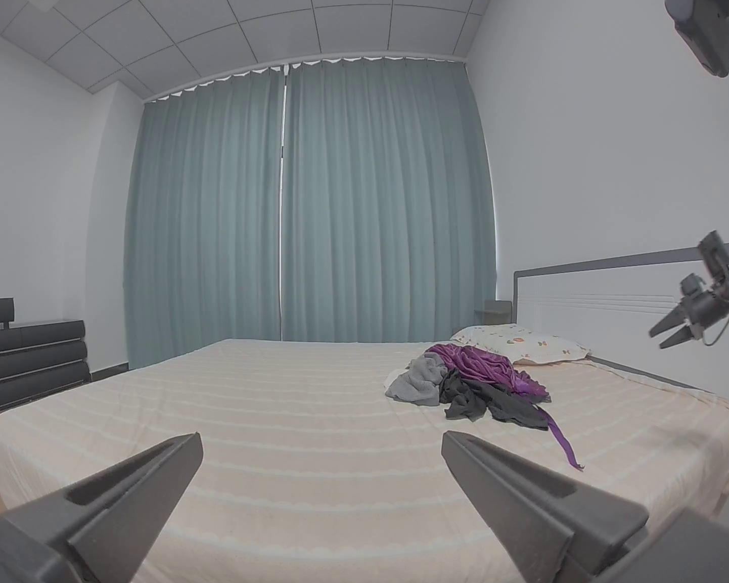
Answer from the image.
measured depth of the surface at (x=361, y=107) = 2.00 meters
the surface at (x=361, y=410) distance from lens = 0.64 meters
farthest of the surface at (x=409, y=531) and the surface at (x=351, y=165) = the surface at (x=351, y=165)
farther target (the surface at (x=168, y=326), the surface at (x=227, y=397)) = the surface at (x=168, y=326)
camera depth of the surface at (x=335, y=275) = 1.97 meters
